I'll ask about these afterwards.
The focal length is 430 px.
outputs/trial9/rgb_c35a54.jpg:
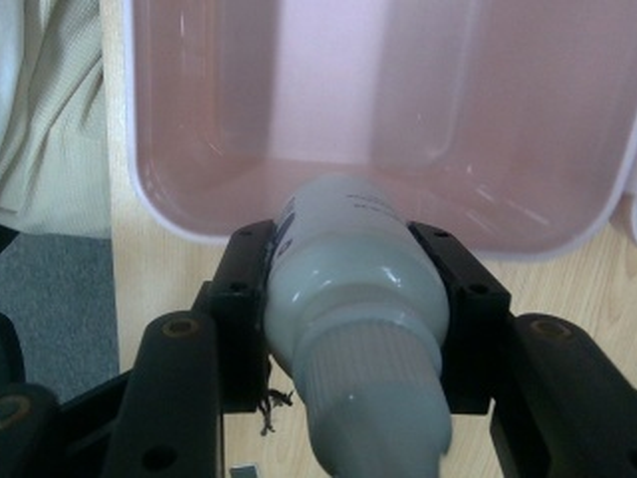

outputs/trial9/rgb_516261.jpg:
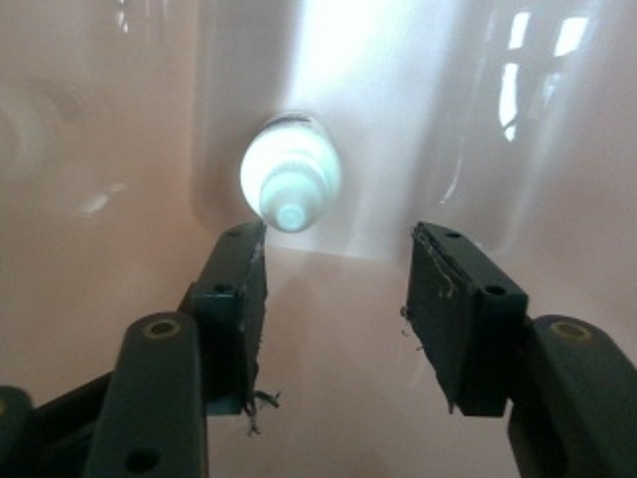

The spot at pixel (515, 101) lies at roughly 16.4 cm from the camera.
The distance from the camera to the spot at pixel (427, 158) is 17.2 cm.
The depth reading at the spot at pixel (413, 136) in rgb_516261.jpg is 16.8 cm.
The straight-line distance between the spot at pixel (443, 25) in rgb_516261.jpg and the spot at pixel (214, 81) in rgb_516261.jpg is 8.4 cm.
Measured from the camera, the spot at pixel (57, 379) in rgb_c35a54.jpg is 97.8 cm away.
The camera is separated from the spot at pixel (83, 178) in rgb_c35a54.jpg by 28.6 cm.
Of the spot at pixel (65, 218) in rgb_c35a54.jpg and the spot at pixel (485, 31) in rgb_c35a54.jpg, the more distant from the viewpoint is the spot at pixel (65, 218) in rgb_c35a54.jpg.
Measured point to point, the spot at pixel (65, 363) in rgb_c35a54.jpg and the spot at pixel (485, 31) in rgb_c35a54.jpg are 107.4 cm apart.
